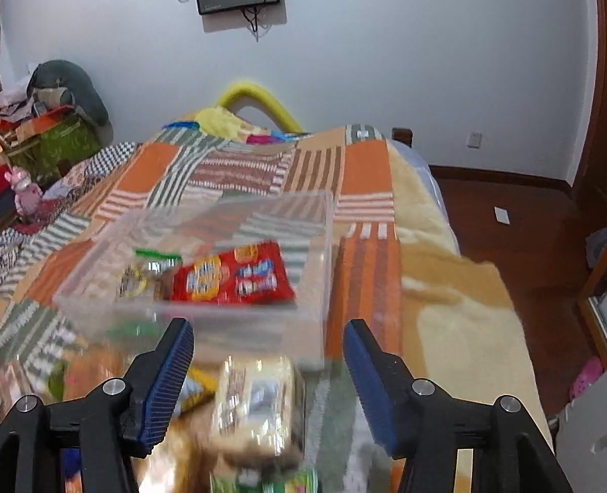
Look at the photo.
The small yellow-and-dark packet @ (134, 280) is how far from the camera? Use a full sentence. The small yellow-and-dark packet @ (134, 280) appears at a camera distance of 27.3 cm.
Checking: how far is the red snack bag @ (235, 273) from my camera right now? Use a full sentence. As far as I can tell, the red snack bag @ (235, 273) is 29.3 cm from the camera.
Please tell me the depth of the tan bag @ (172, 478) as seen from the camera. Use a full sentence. The tan bag @ (172, 478) is at a depth of 13.3 cm.
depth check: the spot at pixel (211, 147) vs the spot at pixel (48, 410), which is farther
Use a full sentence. In terms of distance to the camera, between the spot at pixel (211, 147) and the spot at pixel (48, 410) the larger belongs to the spot at pixel (211, 147).
